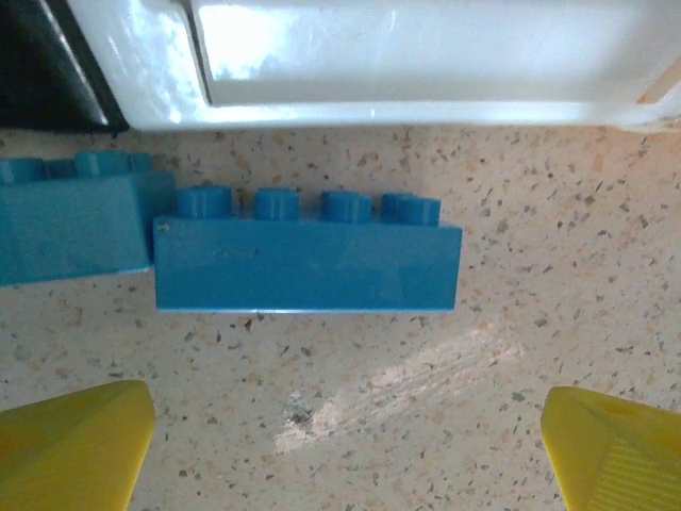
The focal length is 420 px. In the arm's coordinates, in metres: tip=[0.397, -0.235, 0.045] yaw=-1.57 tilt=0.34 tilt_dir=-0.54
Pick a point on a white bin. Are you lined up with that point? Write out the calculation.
White bin: pixel (404, 64)
Going straight down, the gripper lands at: (328, 350)
Error right in the picture ≈ 0.009 m
Error up in the picture ≈ 0.071 m
Picture right, in the arm's axes = (cos(yaw), sin(yaw)) = (cos(-1.57), sin(-1.57)) = (0.001, -1.000)
Picture up, in the arm's axes = (-sin(yaw), cos(yaw)) = (1.000, 0.001)
Move = error right × picture right + error up × picture up = 0.009 × (0.001, -1.000) + 0.071 × (1.000, 0.001) = (0.071, -0.009) m
Target = tip + move = (0.397, -0.235) + (0.071, -0.009) = (0.468, -0.244) m
Length of the move = √(0.071² + (-0.009)²) = 0.072 m
Lined up (within 0.02 m)? 0.072 ≥ 0.02, so no
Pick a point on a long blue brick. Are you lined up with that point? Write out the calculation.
Long blue brick: pixel (306, 267)
Going straight down, the gripper lands at: (328, 350)
Error right in the picture ≈ -0.008 m
Error up in the picture ≈ 0.033 m
Picture right, in the arm's axes = (cos(yaw), sin(yaw)) = (cos(-1.57), sin(-1.57)) = (0.001, -1.000)
Picture up, in the arm's axes = (-sin(yaw), cos(yaw)) = (1.000, 0.001)
Move = error right × picture right + error up × picture up = -0.008 × (0.001, -1.000) + 0.033 × (1.000, 0.001) = (0.033, 0.008) m
Target = tip + move = (0.397, -0.235) + (0.033, 0.008) = (0.430, -0.227) m
Length of the move = √(0.033² + 0.008²) = 0.034 m
Lined up (within 0.02 m)? 0.034 ≥ 0.02, so no
